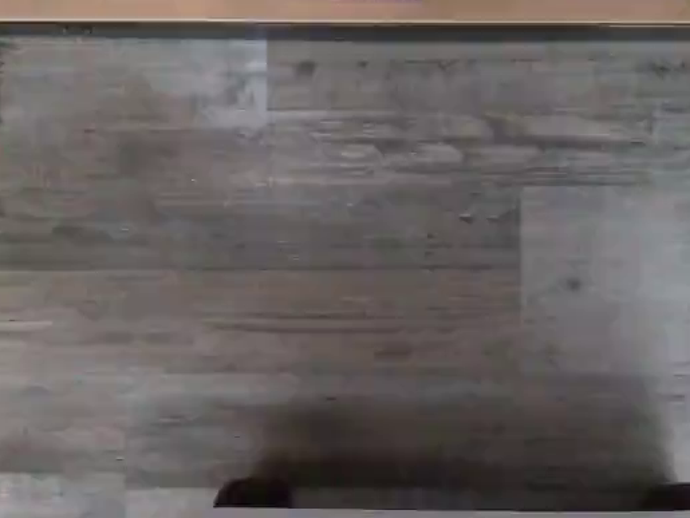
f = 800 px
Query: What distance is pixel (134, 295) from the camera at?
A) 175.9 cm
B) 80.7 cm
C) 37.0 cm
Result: B
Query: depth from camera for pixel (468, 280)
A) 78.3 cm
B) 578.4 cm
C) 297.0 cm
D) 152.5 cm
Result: A
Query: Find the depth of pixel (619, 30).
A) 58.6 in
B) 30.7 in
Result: B
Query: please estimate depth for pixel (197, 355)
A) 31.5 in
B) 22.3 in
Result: A
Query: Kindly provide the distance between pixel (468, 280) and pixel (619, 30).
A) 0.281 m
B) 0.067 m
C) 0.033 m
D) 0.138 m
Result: A
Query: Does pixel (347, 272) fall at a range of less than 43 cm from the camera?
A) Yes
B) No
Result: B
